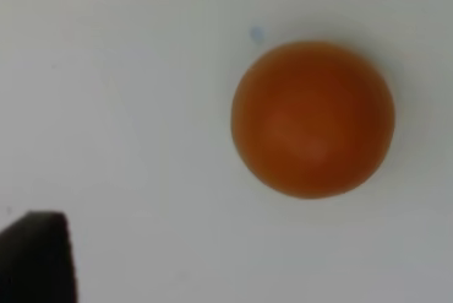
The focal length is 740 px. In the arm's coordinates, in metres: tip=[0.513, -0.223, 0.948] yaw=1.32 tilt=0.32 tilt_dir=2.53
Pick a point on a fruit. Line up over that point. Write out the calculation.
Fruit: pixel (311, 118)
Where the gripper would land: (287, 95)
Error right in the image ≈ 0.009 m
Error up in the image ≈ -0.008 m
Image right, in the arm's axes = (cos(yaw), sin(yaw)) = (cos(1.32), sin(1.32)) = (0.248, 0.969)
Image up, in the arm's axes = (-sin(yaw), cos(yaw)) = (-0.969, 0.248)
Move = error right × image right + error up × image up = 0.009 × (0.248, 0.969) + (-0.008) × (-0.969, 0.248) = (0.010, 0.007) m
New position = tip + move = (0.513, -0.223) + (0.010, 0.007) = (0.523, -0.216) m
Length of the move = √(0.010² + 0.007²) = 0.012 m
Lined up before moving (within 0.02 m)? 0.012 < 0.02, so yes
